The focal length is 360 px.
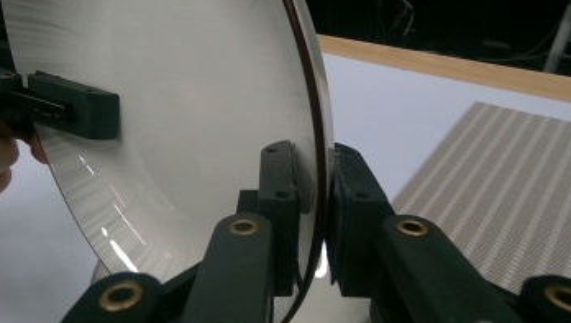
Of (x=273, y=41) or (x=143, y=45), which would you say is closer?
(x=273, y=41)

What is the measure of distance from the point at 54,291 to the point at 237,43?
0.793 ft

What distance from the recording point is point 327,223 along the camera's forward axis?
0.09 metres

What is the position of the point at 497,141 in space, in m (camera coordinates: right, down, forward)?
(0.187, -0.017, 0.317)

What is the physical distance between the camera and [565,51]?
4.530 ft

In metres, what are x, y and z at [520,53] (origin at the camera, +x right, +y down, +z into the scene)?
(0.978, -0.450, 1.494)

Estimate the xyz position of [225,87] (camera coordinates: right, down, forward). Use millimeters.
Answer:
(-22, -27, 132)

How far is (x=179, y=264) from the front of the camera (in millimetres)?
169

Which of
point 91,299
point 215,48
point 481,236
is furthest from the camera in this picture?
point 481,236

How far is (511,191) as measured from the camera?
0.27 meters

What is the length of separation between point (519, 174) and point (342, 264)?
0.881 ft

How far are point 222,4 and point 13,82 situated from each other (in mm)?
104

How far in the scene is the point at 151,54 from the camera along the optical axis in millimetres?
158

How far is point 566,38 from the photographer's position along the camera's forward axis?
1.34m

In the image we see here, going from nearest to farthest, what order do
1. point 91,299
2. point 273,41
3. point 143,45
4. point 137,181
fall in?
point 91,299
point 273,41
point 143,45
point 137,181

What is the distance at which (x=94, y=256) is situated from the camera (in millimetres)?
274

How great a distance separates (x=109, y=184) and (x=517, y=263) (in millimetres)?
249

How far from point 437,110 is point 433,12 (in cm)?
155.0

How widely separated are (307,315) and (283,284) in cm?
14.7

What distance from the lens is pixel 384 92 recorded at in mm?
407

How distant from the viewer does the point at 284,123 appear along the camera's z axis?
112 millimetres

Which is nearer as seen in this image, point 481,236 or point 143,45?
point 143,45

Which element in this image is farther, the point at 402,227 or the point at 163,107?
the point at 163,107
